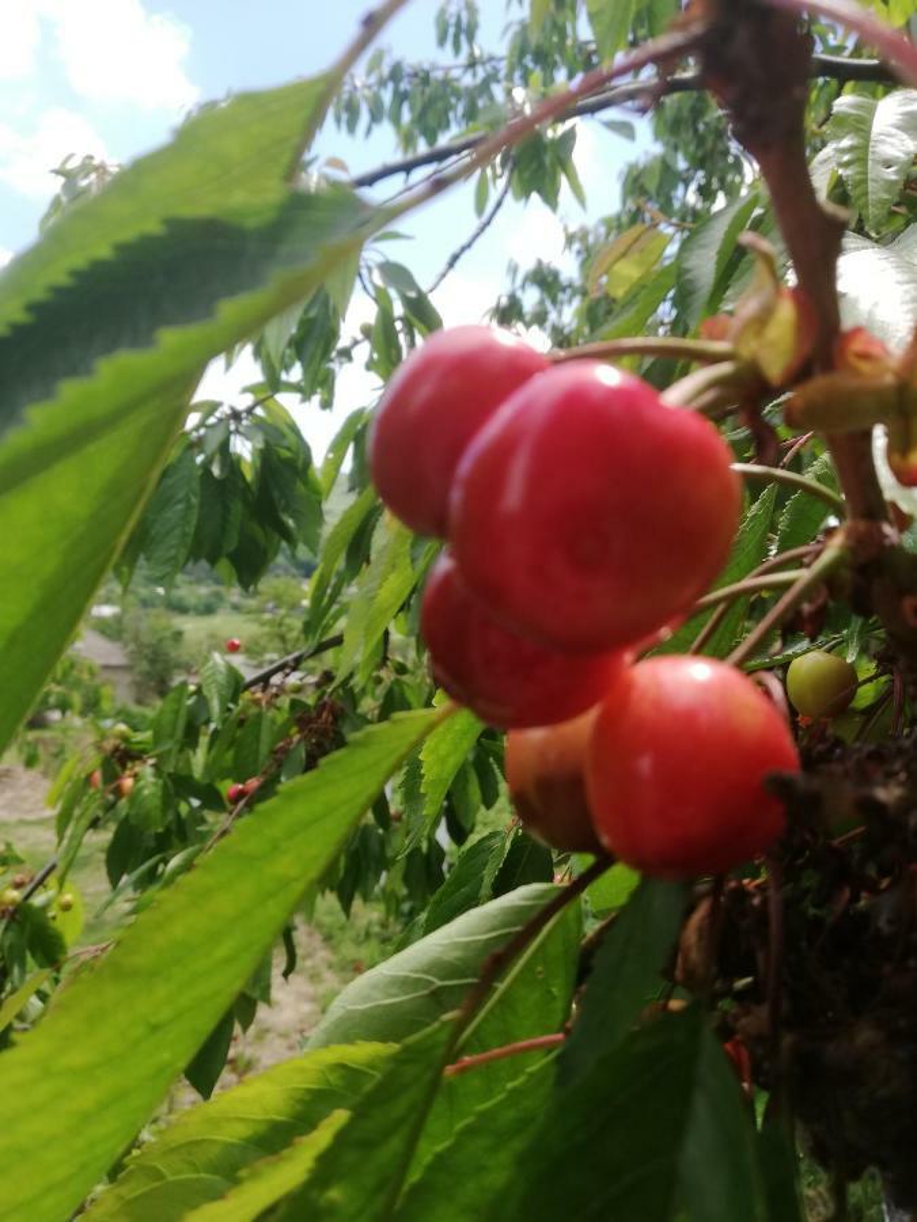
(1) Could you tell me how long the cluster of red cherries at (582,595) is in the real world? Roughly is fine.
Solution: approx. 48 millimeters
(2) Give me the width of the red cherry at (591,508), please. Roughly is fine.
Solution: approx. 22 millimeters
